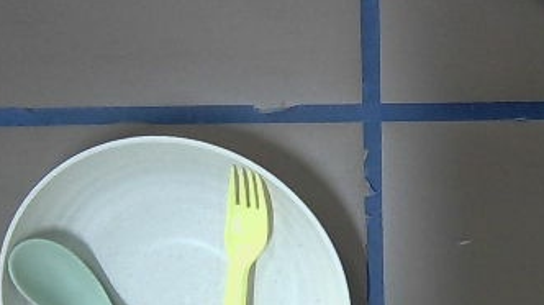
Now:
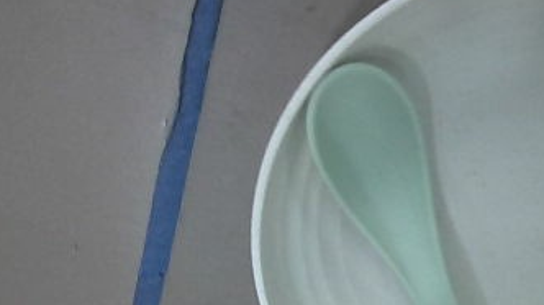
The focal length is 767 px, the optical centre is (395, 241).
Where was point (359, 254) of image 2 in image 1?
out of view
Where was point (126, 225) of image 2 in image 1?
out of view
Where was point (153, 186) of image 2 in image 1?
out of view
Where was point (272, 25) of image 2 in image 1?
out of view
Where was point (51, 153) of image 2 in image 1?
out of view
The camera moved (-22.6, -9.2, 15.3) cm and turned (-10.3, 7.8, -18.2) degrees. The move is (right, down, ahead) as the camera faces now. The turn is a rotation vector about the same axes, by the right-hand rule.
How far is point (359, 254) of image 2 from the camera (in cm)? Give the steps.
In image 1: out of view, so can't triangulate
Estimated depth ≈ 28.2 cm
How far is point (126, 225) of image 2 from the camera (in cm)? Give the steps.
In image 1: out of view, so can't triangulate
Estimated depth ≈ 28.2 cm
